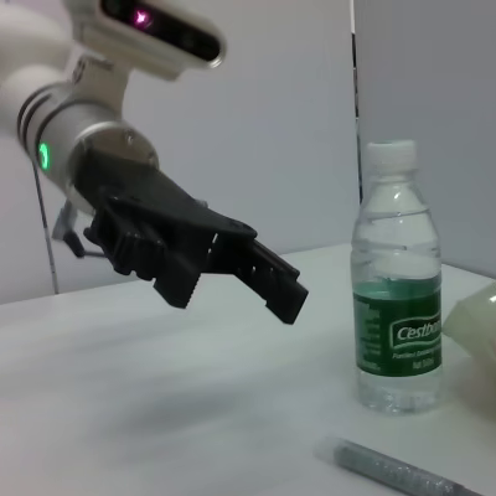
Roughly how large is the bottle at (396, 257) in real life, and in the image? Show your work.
Real span: about 17.6 cm
Edges: (396, 141), (396, 413)
Apparent span = 413 - 141 = 272 px
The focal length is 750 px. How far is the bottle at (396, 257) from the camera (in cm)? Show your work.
Depth = focal length * real span / apparent span = 750 * 17.6 / 272 = 48.5 cm
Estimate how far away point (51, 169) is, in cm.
43.9
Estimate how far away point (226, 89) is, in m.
0.914
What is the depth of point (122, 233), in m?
0.359
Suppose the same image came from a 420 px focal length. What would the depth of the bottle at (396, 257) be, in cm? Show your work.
Depth = focal length * real span / apparent span = 420 * 17.6 / 272 = 27.2 cm
